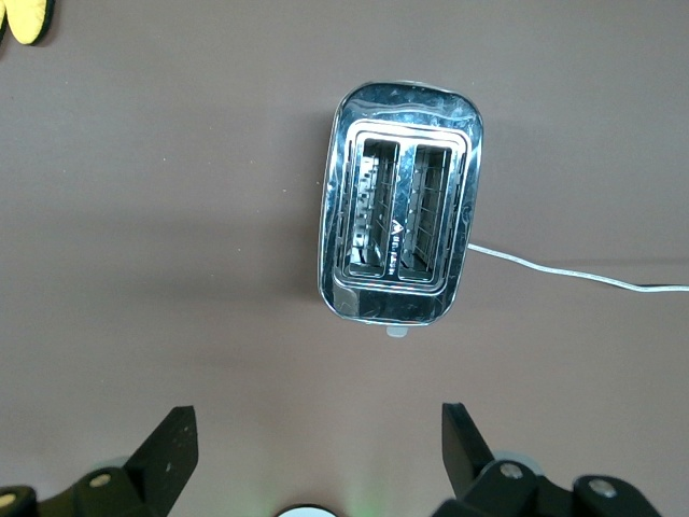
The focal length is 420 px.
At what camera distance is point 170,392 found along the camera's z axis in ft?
2.159

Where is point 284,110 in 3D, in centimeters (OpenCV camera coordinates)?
(-8.6, -20.6, 57.1)

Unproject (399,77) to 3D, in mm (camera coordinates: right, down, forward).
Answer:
(72, -249, 564)

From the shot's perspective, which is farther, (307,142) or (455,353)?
(455,353)

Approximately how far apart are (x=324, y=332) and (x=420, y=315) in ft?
0.759

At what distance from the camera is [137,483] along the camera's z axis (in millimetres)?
113

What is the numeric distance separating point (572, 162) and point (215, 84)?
1.674 ft

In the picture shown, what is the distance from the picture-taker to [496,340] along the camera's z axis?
64.7 centimetres

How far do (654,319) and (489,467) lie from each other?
693 mm

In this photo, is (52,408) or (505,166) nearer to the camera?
(505,166)

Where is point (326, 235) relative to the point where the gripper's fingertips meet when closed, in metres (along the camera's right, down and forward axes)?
(-0.010, -0.085, 0.266)

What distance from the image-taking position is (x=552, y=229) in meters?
0.612

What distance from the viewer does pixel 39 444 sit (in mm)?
674

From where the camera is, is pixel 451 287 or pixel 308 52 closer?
pixel 451 287

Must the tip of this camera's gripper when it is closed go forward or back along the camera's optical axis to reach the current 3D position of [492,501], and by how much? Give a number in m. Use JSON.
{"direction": "back", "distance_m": 0.070}

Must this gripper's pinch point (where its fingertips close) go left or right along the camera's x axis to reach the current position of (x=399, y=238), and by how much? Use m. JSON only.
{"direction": "right", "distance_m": 0.066}

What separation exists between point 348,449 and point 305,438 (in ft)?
0.241

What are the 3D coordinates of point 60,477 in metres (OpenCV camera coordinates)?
(-0.477, 0.362, 0.688)

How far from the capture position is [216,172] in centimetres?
58.6

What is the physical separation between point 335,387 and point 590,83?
0.576m

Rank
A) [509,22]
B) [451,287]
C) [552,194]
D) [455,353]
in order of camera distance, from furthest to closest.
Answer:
[455,353]
[552,194]
[509,22]
[451,287]

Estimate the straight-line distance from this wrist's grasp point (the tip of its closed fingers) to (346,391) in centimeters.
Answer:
52.1

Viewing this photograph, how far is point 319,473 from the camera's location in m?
0.693

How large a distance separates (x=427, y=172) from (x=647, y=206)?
0.362 metres

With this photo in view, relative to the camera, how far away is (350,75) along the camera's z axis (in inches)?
22.18

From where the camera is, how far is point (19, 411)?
2.168 ft

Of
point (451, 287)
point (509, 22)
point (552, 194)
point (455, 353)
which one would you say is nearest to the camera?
point (451, 287)
